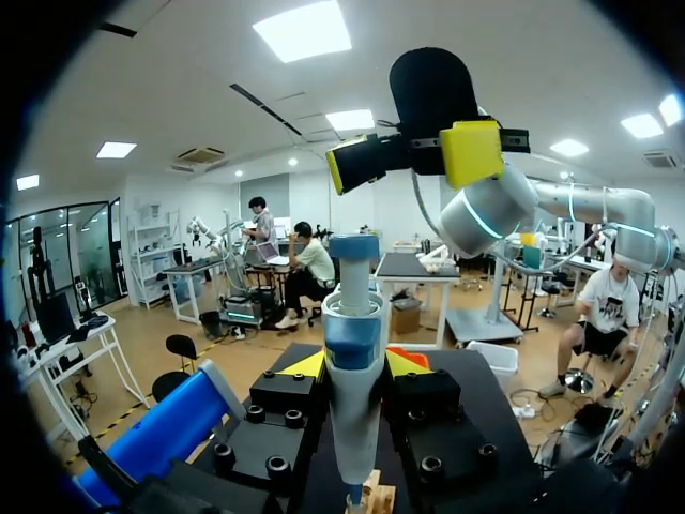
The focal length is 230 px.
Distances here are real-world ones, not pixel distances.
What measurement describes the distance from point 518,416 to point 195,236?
3722 mm

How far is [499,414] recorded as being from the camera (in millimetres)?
379

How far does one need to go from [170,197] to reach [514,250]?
24.686ft

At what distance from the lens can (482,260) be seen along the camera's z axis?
11.858ft

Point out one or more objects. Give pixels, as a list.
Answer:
- pipette (353,311)

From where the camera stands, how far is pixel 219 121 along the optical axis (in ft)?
6.71

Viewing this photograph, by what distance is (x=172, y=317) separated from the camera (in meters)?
2.60

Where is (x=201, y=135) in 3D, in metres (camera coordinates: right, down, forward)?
(-2.130, -1.858, 2.263)

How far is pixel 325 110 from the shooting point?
7.700ft

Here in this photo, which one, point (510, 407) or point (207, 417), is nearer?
point (207, 417)

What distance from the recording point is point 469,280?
413.3cm

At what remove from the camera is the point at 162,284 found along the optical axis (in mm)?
3116

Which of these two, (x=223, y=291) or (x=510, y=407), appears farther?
(x=223, y=291)

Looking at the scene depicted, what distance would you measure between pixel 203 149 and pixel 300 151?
1.75 m

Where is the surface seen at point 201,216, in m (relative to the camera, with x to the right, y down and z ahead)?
(-3.639, -1.217, 4.492)

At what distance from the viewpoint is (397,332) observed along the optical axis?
234.6 centimetres

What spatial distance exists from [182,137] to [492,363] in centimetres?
439.3

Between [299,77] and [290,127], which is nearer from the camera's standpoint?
[299,77]
